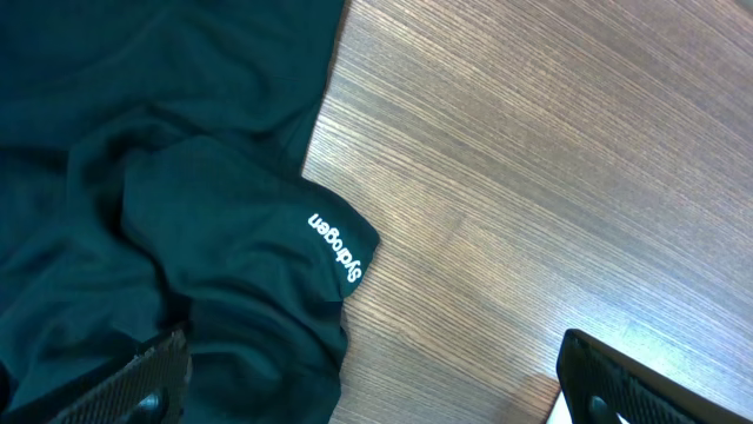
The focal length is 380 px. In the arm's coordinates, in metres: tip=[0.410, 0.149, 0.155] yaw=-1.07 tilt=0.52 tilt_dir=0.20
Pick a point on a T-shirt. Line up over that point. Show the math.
T-shirt: pixel (168, 225)
Going straight down, the gripper lands at: (336, 276)
Offset right in the picture ≈ -0.089 m
Offset up in the picture ≈ 0.029 m
Picture right, in the arm's axes = (cos(yaw), sin(yaw)) = (cos(-1.07), sin(-1.07)) = (0.480, -0.877)
Picture up, in the arm's axes = (-sin(yaw), cos(yaw)) = (0.877, 0.480)
Move = offset right * picture right + offset up * picture up = -0.089 * (0.480, -0.877) + 0.029 * (0.877, 0.480) = (-0.017, 0.092) m
New position = tip + move = (0.410, 0.149) + (-0.017, 0.092) = (0.393, 0.241) m
Length of the move = sqrt((-0.017)^2 + 0.092^2) = 0.094 m
Already lined up (within 0.02 m)? 0.094 >= 0.02, so no
